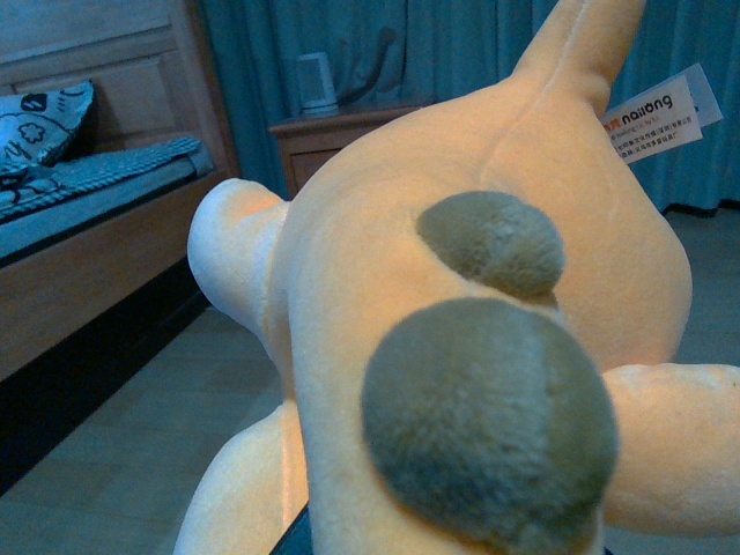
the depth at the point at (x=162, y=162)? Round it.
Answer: about 45 in
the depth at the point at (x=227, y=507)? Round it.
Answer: about 4 in
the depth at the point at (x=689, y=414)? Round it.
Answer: about 4 in
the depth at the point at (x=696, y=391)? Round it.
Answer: about 4 in
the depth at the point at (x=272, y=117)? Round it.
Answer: about 55 in
